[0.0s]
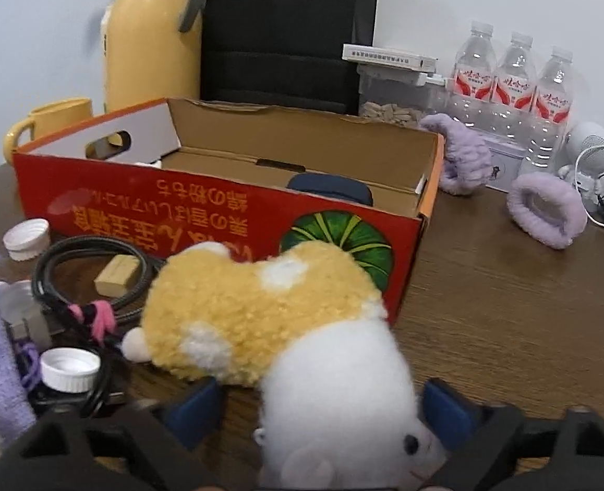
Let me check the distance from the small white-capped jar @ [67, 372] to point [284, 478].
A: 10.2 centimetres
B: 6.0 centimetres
A
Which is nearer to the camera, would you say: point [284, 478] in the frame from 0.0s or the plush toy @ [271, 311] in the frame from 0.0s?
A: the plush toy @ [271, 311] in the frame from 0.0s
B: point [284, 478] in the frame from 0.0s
B
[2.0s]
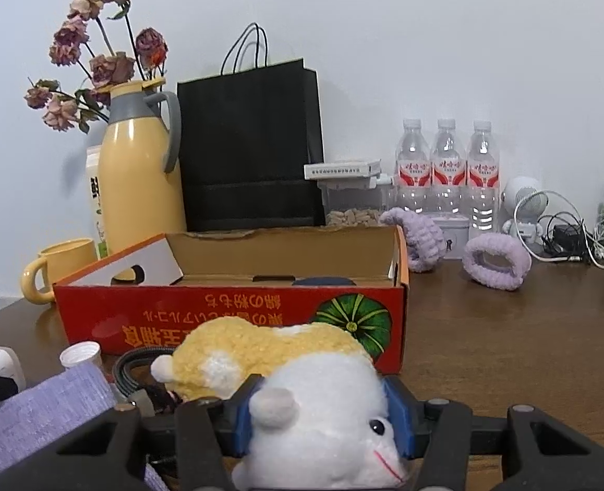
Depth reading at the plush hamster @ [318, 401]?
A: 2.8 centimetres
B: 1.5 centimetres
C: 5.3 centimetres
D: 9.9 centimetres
D
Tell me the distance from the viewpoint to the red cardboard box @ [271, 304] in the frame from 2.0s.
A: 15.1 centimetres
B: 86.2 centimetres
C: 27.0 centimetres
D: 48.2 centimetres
C
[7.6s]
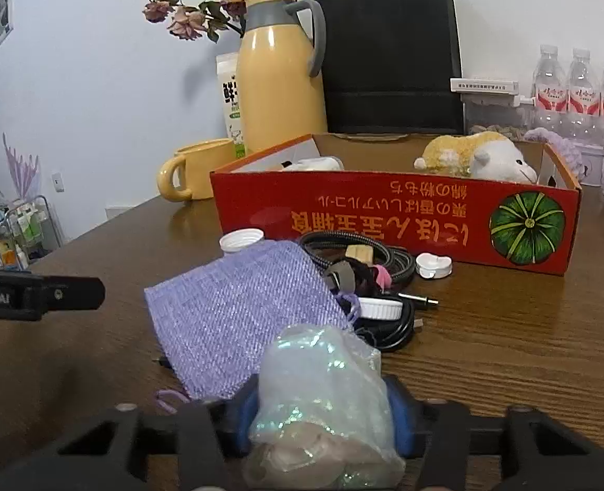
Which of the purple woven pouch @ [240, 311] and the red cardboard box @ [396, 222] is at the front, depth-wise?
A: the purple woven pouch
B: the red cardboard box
A
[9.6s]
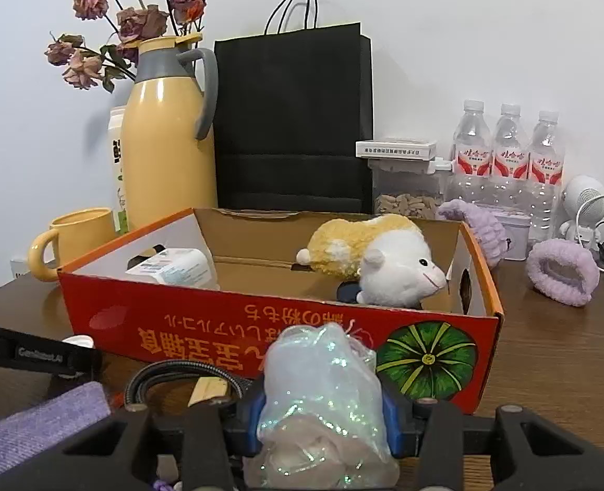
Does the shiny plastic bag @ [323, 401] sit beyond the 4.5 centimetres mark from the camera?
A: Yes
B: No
A
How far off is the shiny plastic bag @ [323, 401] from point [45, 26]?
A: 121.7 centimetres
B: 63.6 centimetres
A
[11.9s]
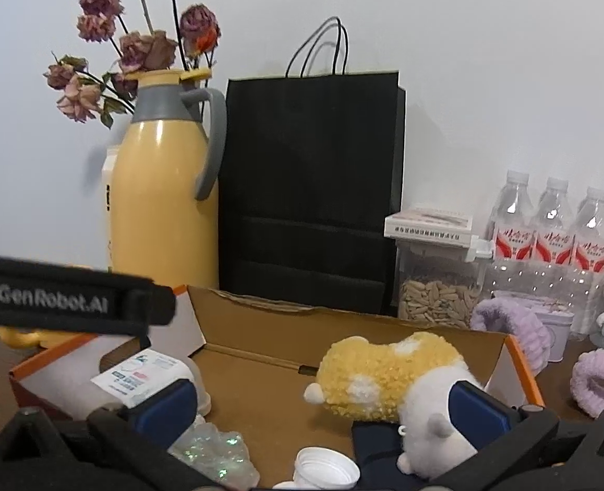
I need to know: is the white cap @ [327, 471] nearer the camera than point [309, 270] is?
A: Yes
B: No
A
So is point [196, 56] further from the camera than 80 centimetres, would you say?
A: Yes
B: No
B
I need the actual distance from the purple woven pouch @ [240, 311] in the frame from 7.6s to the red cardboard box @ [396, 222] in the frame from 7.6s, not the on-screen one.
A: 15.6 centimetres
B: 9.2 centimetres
A
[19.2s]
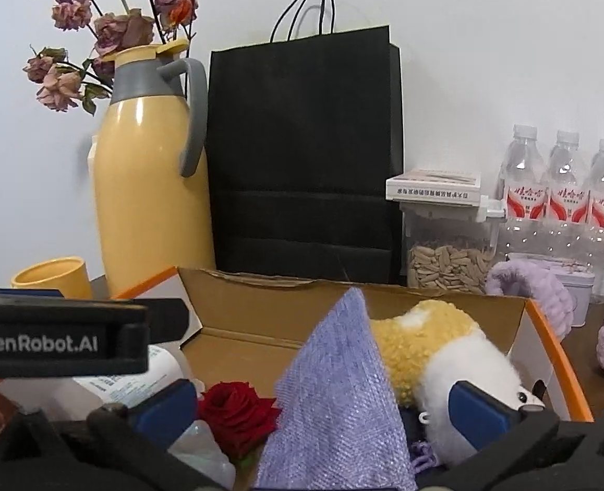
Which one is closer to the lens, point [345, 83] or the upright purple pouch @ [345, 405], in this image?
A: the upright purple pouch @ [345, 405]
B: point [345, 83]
A
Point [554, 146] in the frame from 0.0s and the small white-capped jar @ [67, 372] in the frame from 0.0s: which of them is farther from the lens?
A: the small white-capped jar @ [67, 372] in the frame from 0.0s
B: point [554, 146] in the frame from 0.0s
B
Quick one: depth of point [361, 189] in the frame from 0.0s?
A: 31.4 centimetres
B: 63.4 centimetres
A
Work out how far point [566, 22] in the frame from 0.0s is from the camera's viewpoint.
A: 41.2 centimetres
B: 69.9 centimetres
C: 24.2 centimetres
A
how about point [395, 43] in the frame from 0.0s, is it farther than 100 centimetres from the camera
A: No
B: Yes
A
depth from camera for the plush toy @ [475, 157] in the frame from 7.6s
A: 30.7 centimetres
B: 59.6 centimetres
A
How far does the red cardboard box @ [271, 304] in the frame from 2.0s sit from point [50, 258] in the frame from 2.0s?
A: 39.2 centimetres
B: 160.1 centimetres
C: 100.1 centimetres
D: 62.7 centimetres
A
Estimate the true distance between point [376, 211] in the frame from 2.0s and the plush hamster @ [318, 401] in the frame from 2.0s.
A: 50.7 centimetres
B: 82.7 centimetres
A
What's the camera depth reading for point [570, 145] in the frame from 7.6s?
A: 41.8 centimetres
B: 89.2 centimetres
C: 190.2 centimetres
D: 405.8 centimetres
A
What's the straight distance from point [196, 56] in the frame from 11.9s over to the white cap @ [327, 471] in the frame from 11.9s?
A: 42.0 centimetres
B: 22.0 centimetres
A
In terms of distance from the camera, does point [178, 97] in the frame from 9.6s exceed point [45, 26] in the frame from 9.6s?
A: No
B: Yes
A
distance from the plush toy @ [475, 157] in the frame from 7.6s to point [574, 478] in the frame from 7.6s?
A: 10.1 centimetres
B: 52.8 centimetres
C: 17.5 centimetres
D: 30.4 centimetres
D
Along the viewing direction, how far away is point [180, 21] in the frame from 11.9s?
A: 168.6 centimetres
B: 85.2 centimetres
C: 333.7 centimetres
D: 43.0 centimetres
D
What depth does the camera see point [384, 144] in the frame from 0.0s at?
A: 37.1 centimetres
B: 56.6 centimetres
A
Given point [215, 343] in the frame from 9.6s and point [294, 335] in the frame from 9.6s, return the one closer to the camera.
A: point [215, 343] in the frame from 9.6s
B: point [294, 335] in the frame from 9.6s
B
